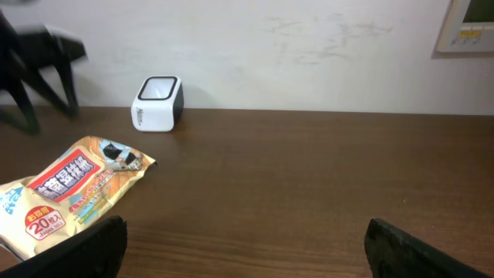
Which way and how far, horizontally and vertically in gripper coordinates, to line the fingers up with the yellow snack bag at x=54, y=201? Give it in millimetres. Move the gripper 226 mm left and 119 mm down.
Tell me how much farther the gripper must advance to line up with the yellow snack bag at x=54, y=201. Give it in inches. The yellow snack bag at x=54, y=201 is 6.4 in ahead.
